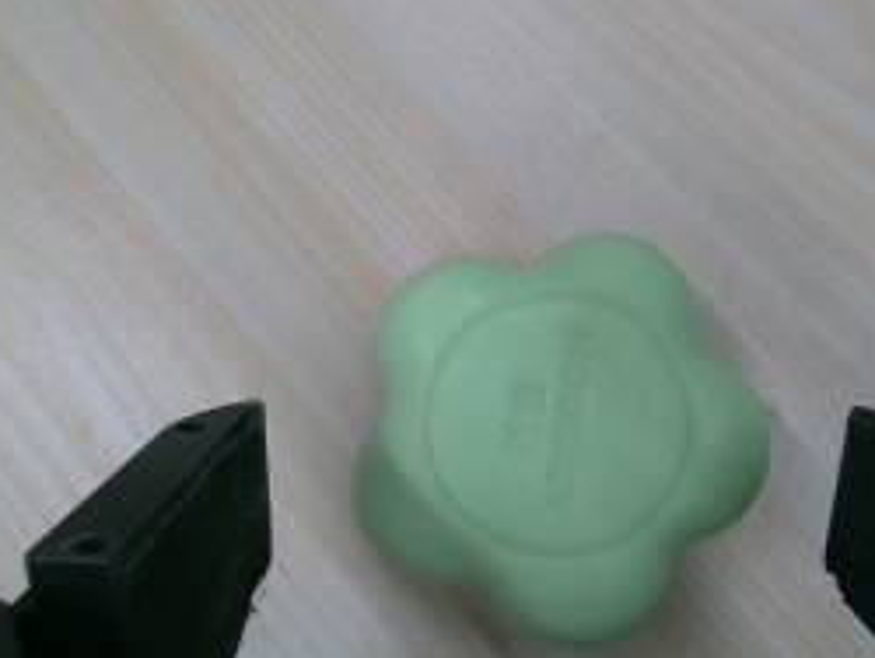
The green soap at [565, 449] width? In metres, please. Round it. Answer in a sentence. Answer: I'd say 0.06 metres.
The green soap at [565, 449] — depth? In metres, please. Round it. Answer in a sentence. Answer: It's about 0.11 metres away.
